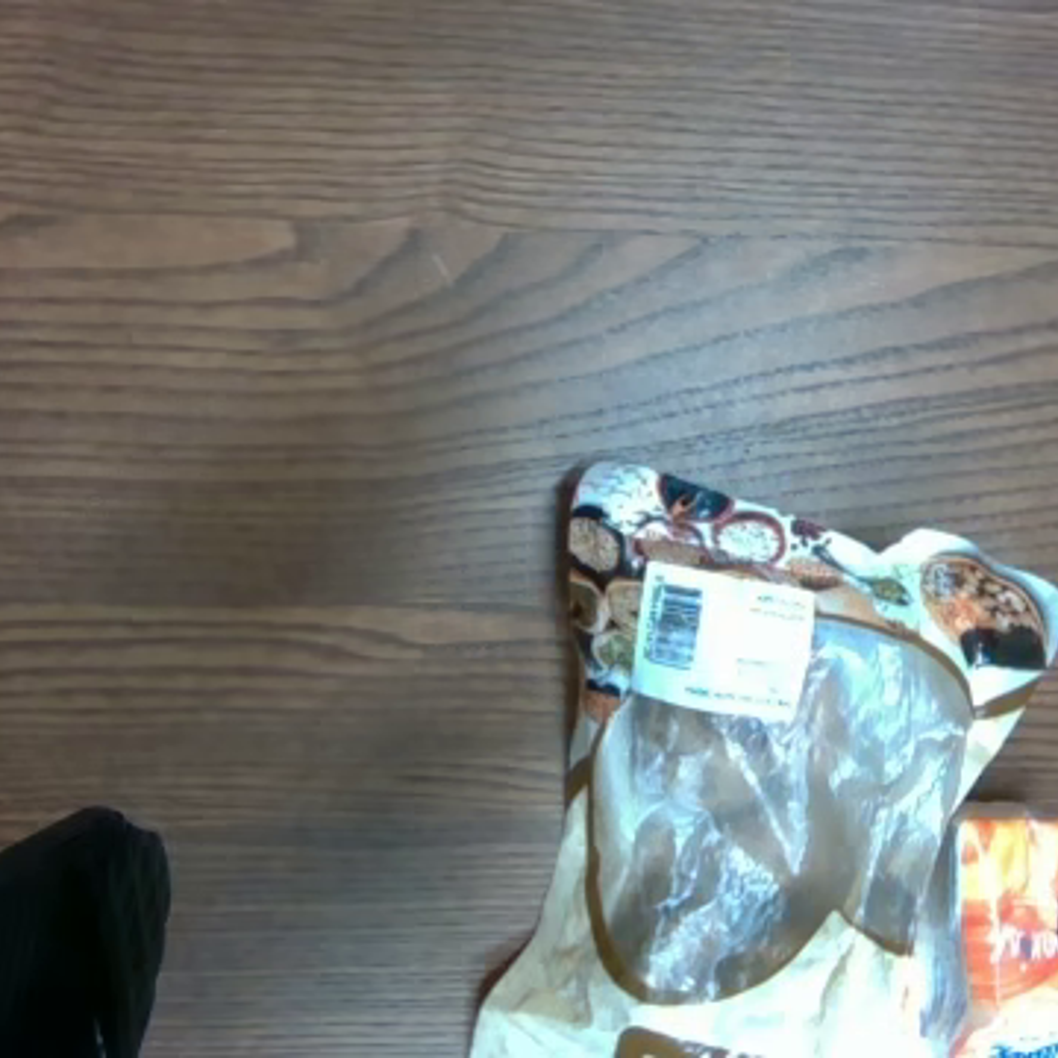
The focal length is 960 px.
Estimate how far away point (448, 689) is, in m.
0.31
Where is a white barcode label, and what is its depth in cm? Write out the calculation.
Location: (724, 636)
Opposite edges: (638, 629), (809, 658)
Apparent span = sqrt((809 - 638)**2 + (658 - 629)**2) = 173 px
Physical span ~ 4.9 cm
Depth = focal length * physical span / apparent span = 960 * 4.9 / 173 = 27.2 cm
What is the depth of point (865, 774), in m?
0.27
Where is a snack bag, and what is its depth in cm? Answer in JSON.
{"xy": [815, 665], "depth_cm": 27.2}
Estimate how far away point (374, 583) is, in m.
0.31
